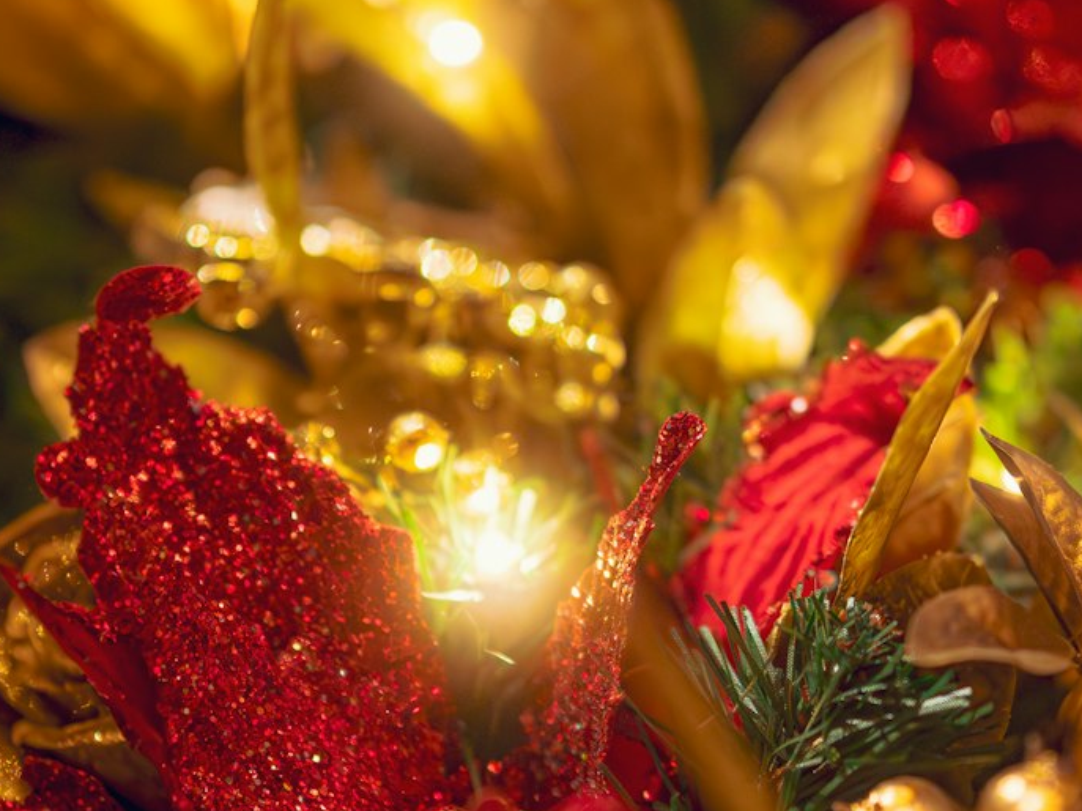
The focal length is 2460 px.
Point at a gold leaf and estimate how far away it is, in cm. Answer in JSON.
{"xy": [592, 16], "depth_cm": 41.7}
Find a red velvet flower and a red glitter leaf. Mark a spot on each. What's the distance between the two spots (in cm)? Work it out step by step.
Red velvet flower: at (799, 485), depth ≈ 32.0 cm
Red glitter leaf: at (244, 627), depth ≈ 29.4 cm
Difference across the image ≈ 7.0 cm
Depth difference = 32.0 − 29.4 = 2.6 cm
Distance = √(difference across the image² + depth difference²) = √(7.0² + 2.6²) = 7.5 cm
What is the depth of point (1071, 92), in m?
0.451
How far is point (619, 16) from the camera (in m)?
0.418
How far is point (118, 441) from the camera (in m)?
0.290
